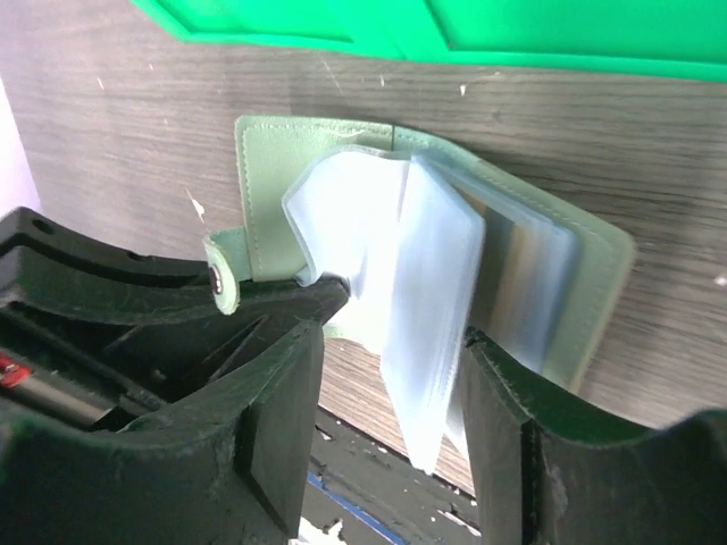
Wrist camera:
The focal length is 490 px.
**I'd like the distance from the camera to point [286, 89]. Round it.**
0.22 meters

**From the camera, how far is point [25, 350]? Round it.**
0.14 meters

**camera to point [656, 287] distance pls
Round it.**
0.14 meters

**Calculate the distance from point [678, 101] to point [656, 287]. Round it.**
0.05 meters

